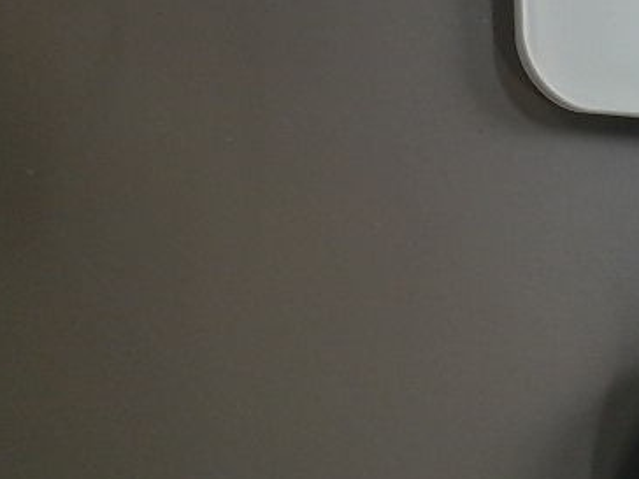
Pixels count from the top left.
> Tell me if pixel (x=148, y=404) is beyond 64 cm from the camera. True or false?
false
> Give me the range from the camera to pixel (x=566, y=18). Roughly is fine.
about 38 cm
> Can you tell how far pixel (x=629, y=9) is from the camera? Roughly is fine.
about 39 cm
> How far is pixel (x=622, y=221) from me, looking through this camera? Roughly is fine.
about 38 cm
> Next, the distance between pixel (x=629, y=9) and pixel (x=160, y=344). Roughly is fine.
about 27 cm
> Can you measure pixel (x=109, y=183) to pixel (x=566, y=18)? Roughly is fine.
about 22 cm
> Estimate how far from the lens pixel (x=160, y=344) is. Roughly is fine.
about 32 cm
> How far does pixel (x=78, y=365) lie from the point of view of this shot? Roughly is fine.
about 31 cm
